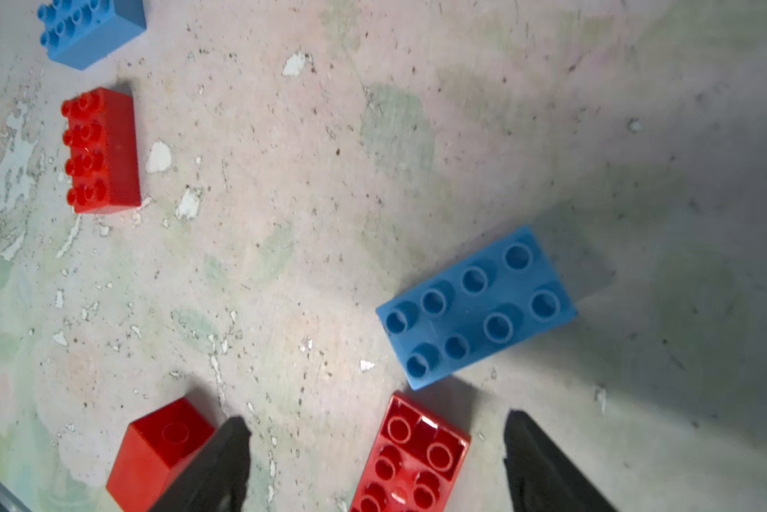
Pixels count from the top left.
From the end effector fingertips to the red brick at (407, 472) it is 6.2 cm.
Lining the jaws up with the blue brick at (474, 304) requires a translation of 3.7 cm right and 0.2 cm up.
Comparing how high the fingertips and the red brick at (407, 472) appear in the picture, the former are higher.
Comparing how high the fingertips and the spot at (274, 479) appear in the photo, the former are higher.
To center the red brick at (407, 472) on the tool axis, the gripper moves 1.4 cm right and 5.5 cm down.
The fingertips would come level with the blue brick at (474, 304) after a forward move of 4.4 cm.
